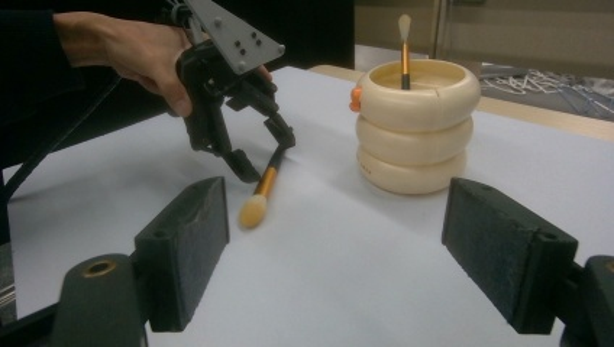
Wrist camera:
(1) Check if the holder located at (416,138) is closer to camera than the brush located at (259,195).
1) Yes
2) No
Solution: 1) Yes
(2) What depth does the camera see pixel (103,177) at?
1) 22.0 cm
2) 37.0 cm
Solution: 2) 37.0 cm
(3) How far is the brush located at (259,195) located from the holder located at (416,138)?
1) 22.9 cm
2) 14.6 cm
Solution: 2) 14.6 cm
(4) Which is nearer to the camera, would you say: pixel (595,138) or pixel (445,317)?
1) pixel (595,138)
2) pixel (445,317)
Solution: 2) pixel (445,317)
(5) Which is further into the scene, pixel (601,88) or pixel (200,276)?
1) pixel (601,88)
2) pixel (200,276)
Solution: 1) pixel (601,88)
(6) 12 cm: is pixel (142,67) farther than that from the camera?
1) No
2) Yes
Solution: 2) Yes
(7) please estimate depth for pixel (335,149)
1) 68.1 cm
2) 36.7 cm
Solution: 2) 36.7 cm
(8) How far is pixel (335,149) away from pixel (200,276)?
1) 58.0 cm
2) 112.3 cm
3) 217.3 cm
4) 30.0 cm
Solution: 4) 30.0 cm
